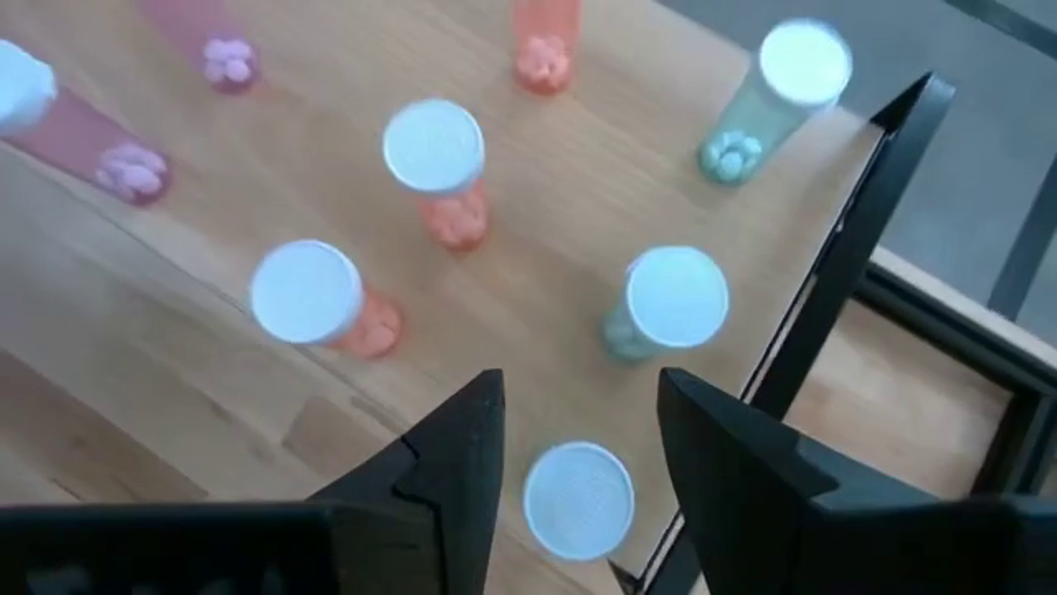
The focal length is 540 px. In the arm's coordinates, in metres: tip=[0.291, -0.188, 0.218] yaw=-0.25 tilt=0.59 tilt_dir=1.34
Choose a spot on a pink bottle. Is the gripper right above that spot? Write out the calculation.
Pink bottle: at (537, 35)
Spot straight below the gripper: (572, 404)
Gap right in the image ~ -0.013 m
Gap up in the image ~ 0.126 m
Image right, in the arm's axes = (cos(yaw), sin(yaw)) = (cos(-0.25), sin(-0.25)) = (0.969, -0.247)
Image up, in the arm's axes = (-sin(yaw), cos(yaw)) = (0.247, 0.969)
Move = gap right * image right + gap up * image up = -0.013 * (0.969, -0.247) + 0.126 * (0.247, 0.969) = (0.019, 0.125) m
Target = tip + move = (0.291, -0.188) + (0.019, 0.125) = (0.310, -0.063) m
Length of the move = sqrt(0.019**2 + 0.125**2) = 0.126 m
Lined up (within 0.02 m)? 0.126 >= 0.02, so no
